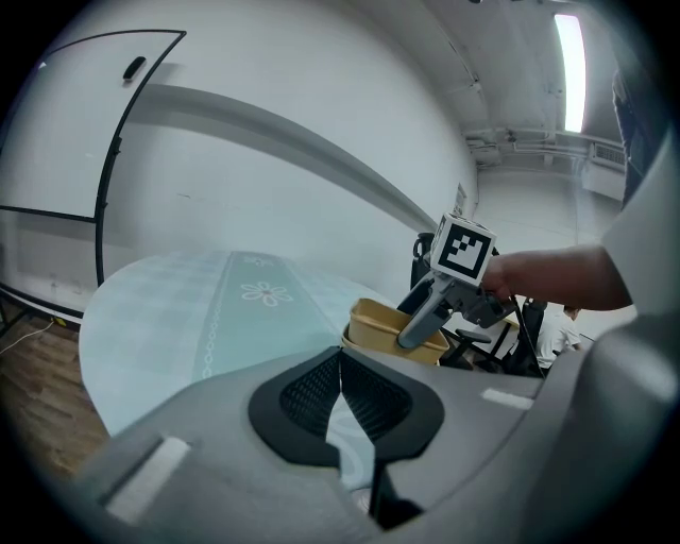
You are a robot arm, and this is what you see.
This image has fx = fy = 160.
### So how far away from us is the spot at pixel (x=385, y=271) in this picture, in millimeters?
1588 millimeters

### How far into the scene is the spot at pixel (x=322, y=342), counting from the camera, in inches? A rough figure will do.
12 inches

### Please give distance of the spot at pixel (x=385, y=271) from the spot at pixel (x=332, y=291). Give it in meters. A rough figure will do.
1.06 meters

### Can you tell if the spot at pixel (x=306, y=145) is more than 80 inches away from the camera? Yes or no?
No

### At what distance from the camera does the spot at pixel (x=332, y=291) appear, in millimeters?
649 millimeters

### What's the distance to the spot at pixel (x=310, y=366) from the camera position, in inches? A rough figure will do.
3 inches

